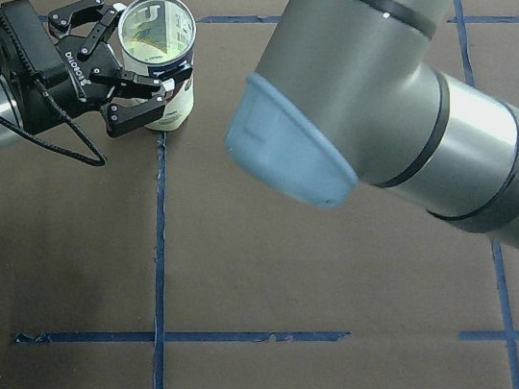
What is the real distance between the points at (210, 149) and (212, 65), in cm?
11.3
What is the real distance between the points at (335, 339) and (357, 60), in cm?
52.9
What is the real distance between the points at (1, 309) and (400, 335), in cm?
45.2
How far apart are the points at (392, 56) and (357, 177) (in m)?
0.066
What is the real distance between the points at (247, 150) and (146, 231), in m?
0.475
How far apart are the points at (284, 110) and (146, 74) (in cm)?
33.0
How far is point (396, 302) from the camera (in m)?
0.770
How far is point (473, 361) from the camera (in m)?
0.751
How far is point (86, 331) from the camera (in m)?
0.759
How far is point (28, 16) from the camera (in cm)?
56.2
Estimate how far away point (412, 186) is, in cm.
36.1
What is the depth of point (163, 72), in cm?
65.6
